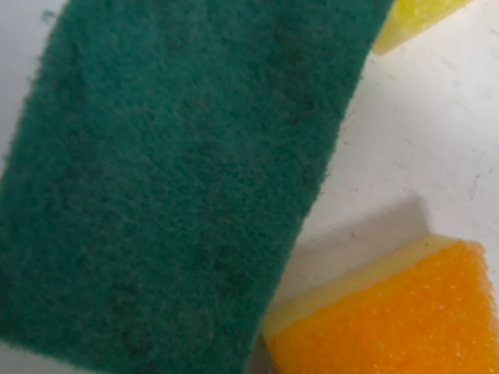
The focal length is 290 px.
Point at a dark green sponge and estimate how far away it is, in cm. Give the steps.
Pixel: (188, 99)
Endpoints: (28, 97), (311, 203)
Size in pixels = sqrt((311 - 28)**2 + (203 - 97)**2) = 302 px
Real size ~ 6.9 cm
Depth = focal length * real size / size in pixels = 290 * 6.9 / 302 = 6.6 cm
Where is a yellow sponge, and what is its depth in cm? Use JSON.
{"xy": [428, 0], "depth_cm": 7.7}
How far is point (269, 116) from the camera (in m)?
0.071
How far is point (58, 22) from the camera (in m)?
0.062
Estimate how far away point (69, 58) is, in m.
0.062
